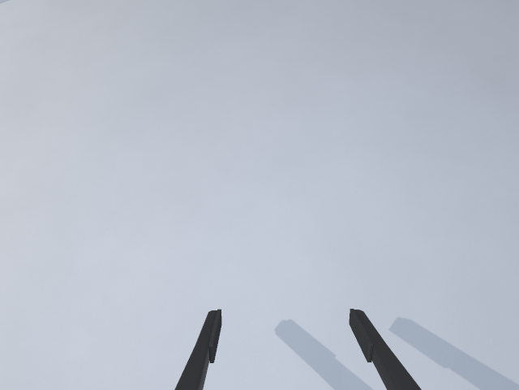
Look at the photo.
The gripper, to aim squarely at the point at x=160, y=127, must move in the image up.
Moving straight along its axis, the tool tip reaches the level of the point at x=160, y=127 after 4 inches.
To bring the jaws onto the point at x=446, y=114 vertically in the wrist view, the gripper should travel 3 inches up.
The camera sees the point at x=446, y=114 at a depth of 7 inches.
Only counting the approach direction, the point at x=274, y=293 is forward of the fingertip plane by 1 inch.
From the hand's current position, the point at x=160, y=127 is to the left.
